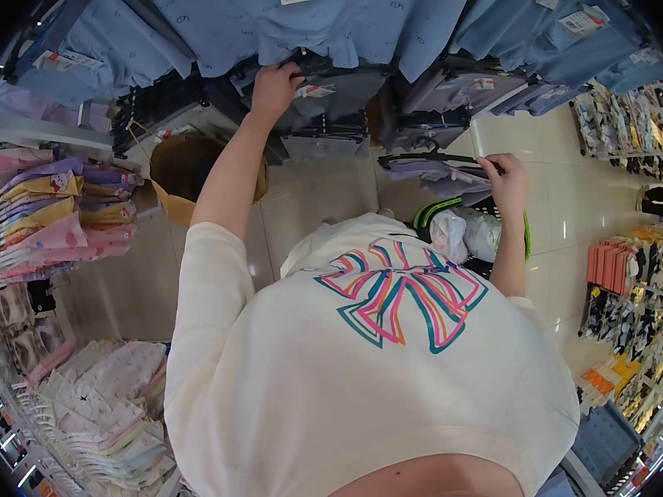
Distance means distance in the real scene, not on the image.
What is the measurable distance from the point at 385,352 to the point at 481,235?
0.942 meters

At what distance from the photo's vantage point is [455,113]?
0.744 meters

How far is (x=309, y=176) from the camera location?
3.991 ft

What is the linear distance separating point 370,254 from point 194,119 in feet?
1.500

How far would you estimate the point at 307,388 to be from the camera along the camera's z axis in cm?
14.9

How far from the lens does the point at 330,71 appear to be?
37.7 centimetres

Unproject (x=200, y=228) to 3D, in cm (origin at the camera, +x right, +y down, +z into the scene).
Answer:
(-13.7, -2.2, 24.3)

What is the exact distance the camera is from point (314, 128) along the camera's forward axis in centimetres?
81.6

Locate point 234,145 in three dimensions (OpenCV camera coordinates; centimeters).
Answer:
(-12.6, -13.6, 29.7)

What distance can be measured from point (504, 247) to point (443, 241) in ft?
1.940

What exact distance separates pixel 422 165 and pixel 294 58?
0.329 meters

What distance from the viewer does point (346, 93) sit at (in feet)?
1.597

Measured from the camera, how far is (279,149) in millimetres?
995

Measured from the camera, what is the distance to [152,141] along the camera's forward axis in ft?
1.381

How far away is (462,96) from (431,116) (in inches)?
8.22

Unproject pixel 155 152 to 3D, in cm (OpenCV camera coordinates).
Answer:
(-37.5, -20.8, 41.9)

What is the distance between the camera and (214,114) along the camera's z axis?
0.446 m
